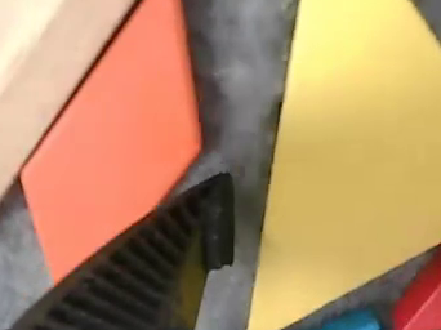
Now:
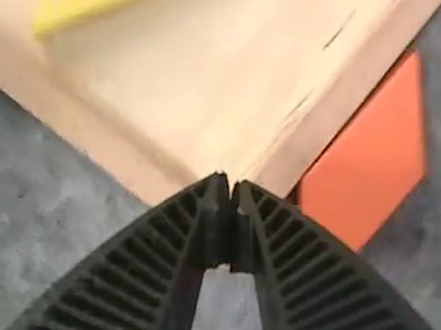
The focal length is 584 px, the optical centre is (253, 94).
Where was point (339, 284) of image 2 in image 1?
on the gripper
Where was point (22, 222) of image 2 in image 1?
out of view
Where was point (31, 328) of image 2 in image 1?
on the gripper
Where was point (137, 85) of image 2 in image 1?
out of view
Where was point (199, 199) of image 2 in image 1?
on the gripper
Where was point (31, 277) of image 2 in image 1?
out of view
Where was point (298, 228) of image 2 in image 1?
on the gripper
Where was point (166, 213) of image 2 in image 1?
on the gripper
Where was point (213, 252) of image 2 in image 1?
on the gripper
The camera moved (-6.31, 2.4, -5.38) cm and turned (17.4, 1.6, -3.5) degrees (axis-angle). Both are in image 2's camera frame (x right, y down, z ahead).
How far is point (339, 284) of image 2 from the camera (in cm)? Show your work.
Same point in image 1: it moves with the camera, so can't triangulate
Depth by eye ~ 9.2 cm
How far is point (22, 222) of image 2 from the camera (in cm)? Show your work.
Same point in image 1: out of view, so can't triangulate
Depth by eye ~ 16.4 cm
